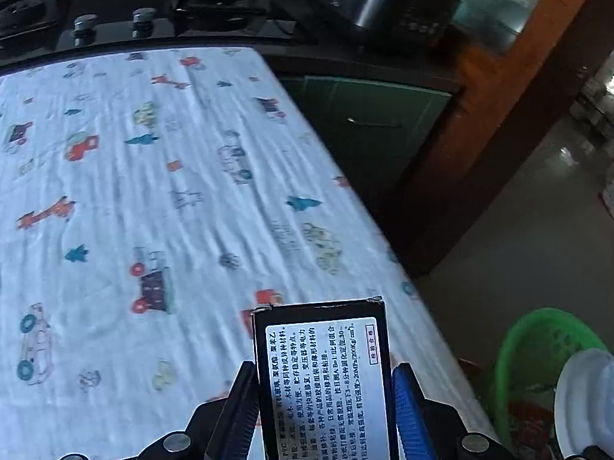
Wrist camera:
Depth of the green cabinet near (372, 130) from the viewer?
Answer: 75.7 cm
